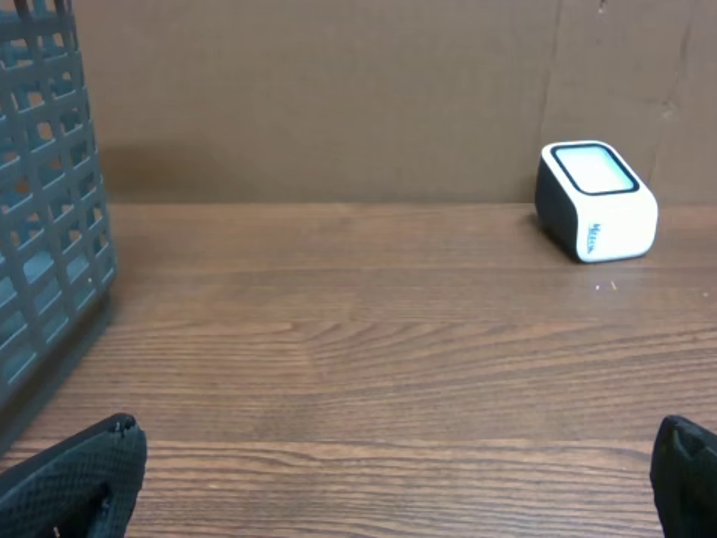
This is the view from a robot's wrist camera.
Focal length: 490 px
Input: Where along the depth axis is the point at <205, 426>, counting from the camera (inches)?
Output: 12.4in
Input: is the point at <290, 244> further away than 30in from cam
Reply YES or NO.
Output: NO
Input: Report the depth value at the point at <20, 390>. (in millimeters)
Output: 310mm
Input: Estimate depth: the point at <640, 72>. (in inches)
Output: 20.5in
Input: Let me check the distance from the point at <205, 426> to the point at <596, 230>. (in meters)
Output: 0.378m
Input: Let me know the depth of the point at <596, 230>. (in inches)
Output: 17.7in
